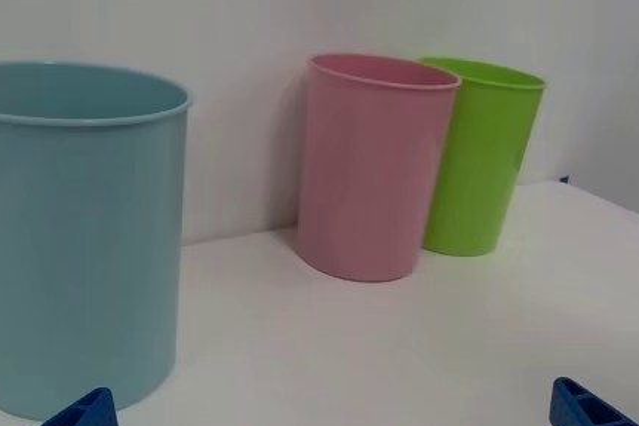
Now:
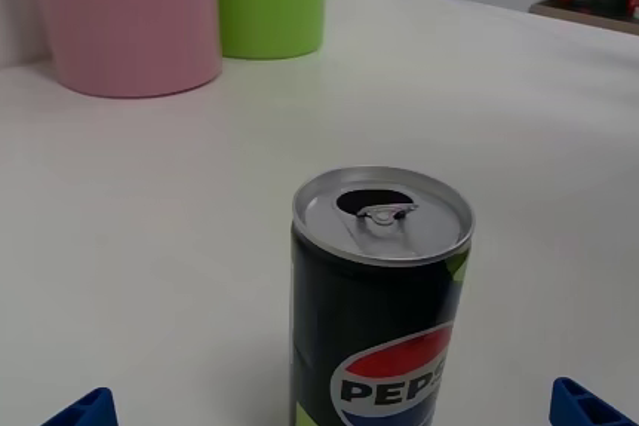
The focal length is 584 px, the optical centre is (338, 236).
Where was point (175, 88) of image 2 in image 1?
[386, 276]
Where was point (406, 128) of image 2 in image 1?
[570, 350]
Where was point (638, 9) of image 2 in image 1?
out of view
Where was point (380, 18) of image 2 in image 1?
[548, 218]
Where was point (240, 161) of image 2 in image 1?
[438, 359]
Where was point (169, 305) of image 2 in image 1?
out of view
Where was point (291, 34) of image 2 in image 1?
[477, 238]
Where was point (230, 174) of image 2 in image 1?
[431, 372]
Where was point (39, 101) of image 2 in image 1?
[287, 270]
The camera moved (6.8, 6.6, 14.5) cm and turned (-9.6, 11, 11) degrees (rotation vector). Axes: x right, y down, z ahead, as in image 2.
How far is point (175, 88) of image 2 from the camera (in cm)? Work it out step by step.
Same point in image 1: (386, 276)
Lens distortion: small
With the camera's turn undone = (386, 276) rotated by (9.6, -11, -11) degrees = (271, 179)
Shift in x = 271 - 175 = 96 px
Pixels from centre = 271 - 338 = -67 px
Depth = (focal length × move right - pixels from centre × move ahead) / shift = (584 × 6.8 - (-67) × 14.5) / 96 = (3971.2 - (-971.5)) / 96 = 4942.7 / 96 = 51.5 cm
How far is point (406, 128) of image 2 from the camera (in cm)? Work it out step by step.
Same point in image 1: (570, 350)
Lens distortion: small
With the camera's turn undone = (570, 350) rotated by (9.6, -11, -11) degrees = (453, 215)
Shift in y = 215 - 128 = 87 px
Pixels from centre = 215 - 236 = -21 px
Depth = (focal length × move down - pixels from centre × move ahead) / shift = (584 × 6.6 - (-21) × 14.5) / 87 = (3854.4 - (-304.5)) / 87 = 4158.9 / 87 = 47.8 cm
